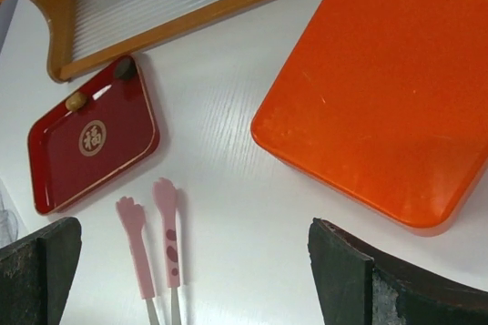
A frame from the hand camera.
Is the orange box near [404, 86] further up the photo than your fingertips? Yes.
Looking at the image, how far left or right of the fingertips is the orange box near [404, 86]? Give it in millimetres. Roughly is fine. 160mm to the right.
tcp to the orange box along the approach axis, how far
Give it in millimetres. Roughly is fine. About 174mm.
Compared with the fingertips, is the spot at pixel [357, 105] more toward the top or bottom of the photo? Top.
